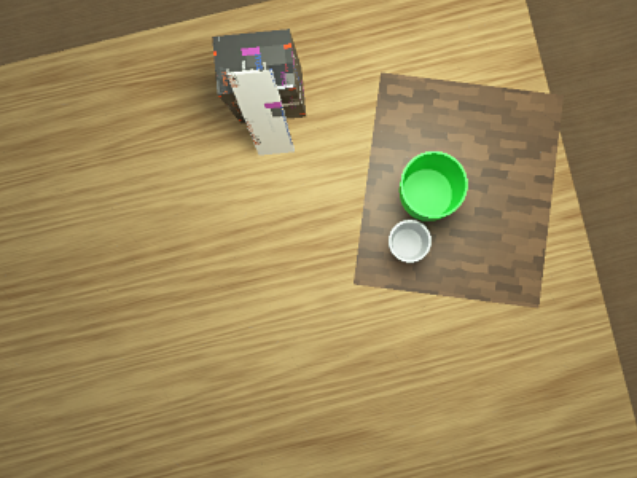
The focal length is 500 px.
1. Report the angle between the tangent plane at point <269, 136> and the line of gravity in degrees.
~21°
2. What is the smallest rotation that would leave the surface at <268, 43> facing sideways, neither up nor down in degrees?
~90°
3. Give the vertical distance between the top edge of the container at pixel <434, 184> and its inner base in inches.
~3.6 in
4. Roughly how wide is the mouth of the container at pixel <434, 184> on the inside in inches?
~3.8 in
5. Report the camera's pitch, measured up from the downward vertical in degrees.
~7°
